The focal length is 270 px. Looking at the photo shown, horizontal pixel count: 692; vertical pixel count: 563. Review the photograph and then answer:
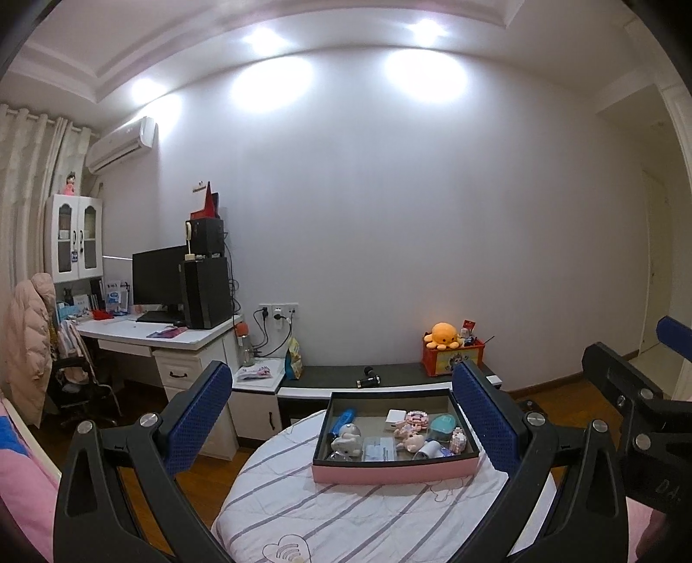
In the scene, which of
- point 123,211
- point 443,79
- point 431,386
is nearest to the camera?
point 431,386

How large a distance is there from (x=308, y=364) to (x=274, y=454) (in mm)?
1171

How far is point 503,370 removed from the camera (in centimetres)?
152.2

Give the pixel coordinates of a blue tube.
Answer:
(344,421)

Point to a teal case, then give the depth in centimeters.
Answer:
(441, 427), 44.5 centimeters

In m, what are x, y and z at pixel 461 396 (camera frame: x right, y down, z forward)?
(0.052, 0.048, 0.099)

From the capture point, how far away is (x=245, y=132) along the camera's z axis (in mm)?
1454

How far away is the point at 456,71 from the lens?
1298mm

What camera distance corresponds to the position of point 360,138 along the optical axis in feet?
4.648

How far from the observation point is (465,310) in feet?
4.902

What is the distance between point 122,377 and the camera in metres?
1.797

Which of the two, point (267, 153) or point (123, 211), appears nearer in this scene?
point (267, 153)

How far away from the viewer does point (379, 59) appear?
1.329 m

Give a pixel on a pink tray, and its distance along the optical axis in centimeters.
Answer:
(396, 472), 34.6 centimeters

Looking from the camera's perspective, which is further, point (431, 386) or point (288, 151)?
point (288, 151)

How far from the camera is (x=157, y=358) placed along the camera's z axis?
106.8 cm

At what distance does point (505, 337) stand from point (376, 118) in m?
1.629

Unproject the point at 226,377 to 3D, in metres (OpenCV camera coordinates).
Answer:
(-0.051, 0.042, 0.108)

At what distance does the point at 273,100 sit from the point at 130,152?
1.254 m

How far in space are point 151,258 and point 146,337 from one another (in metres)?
0.591

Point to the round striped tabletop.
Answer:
[329,511]
